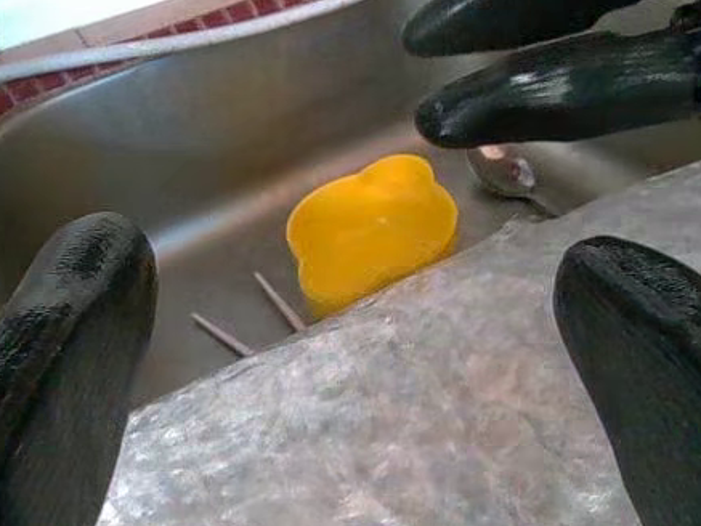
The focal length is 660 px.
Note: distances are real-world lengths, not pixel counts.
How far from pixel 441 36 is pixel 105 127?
290 millimetres

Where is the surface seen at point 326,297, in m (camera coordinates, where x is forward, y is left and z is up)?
(0.380, 0.015, -0.020)

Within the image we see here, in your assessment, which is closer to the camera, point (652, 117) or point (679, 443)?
point (679, 443)

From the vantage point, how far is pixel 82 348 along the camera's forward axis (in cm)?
7.2

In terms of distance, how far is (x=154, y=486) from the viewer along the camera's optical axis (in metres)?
0.128

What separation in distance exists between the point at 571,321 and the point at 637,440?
2.1cm

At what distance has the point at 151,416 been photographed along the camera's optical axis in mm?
141

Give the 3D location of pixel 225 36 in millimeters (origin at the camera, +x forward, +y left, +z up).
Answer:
(424, 84, 152)

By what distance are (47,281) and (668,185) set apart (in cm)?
14.8

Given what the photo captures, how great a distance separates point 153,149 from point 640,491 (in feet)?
1.355

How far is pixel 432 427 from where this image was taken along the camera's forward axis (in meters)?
0.129

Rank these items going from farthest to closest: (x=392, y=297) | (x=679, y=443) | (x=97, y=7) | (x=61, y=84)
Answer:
(x=97, y=7), (x=61, y=84), (x=392, y=297), (x=679, y=443)

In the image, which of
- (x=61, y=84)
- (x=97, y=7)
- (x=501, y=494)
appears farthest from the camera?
(x=97, y=7)

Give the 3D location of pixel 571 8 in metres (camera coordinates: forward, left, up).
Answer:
(0.192, -0.065, 0.076)

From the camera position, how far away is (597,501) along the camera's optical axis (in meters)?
0.116

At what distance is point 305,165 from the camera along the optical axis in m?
0.512

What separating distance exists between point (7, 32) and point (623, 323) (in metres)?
0.488

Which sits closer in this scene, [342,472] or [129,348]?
[129,348]

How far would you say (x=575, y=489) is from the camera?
0.117 m

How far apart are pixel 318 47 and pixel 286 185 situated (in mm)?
109

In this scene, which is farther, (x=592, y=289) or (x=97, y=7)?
(x=97, y=7)

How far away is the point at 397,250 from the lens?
401 mm

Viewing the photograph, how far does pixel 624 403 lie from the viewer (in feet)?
0.285
